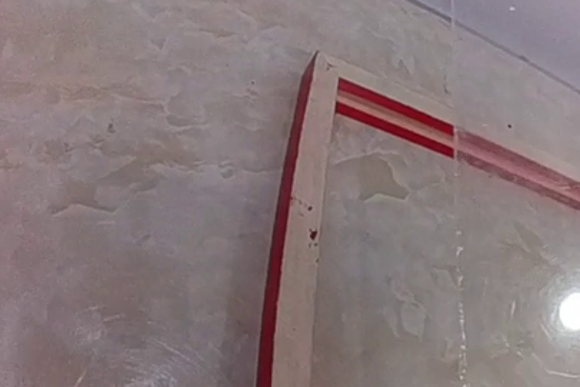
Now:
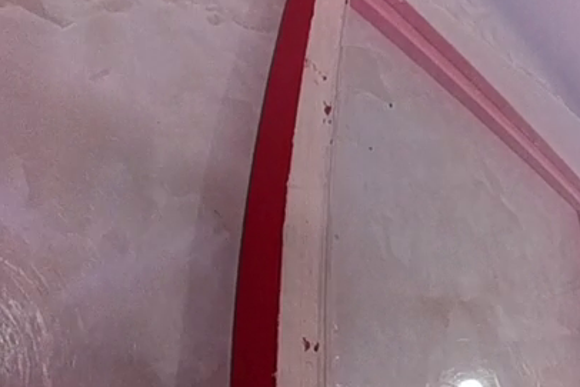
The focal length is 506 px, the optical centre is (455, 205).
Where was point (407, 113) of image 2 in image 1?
[423, 201]
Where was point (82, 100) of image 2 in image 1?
[132, 261]
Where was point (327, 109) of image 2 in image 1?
[313, 234]
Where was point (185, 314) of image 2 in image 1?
out of view
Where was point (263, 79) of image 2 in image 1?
[273, 210]
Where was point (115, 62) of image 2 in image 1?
[152, 228]
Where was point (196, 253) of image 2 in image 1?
[223, 353]
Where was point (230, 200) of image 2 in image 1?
[249, 312]
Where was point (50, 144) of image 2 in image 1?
[114, 295]
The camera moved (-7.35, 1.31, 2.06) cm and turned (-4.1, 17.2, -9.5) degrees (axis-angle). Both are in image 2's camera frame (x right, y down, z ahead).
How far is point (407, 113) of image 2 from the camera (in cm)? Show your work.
In image 1: (423, 201)
Lens distortion: small
Corrected for the turn = (423, 201) rotated by (4.1, -17.2, 9.5) degrees = (267, 144)
Parallax in x = 267 - 407 = -140 px
Pixels from centre = 267 - 455 = -188 px
Depth = (focal length * move right - pixels from centre * move ahead) / parallax = (506 * (-7.35) - (-188) * 2.06) / (-140) = (-3719.1 - (-387.28)) / (-140) = -3331.82 / (-140) = 23.8 cm
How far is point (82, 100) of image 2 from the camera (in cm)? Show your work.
In image 1: (132, 261)
Lens distortion: too large to triangulate
Estimated depth ~ 10.0 cm
